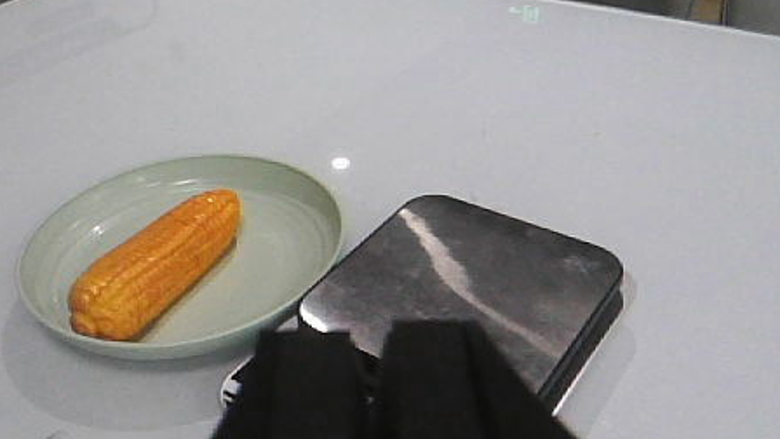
| estimated width of the corn | 4cm. |
| farther one between the plate and the corn | The plate. |
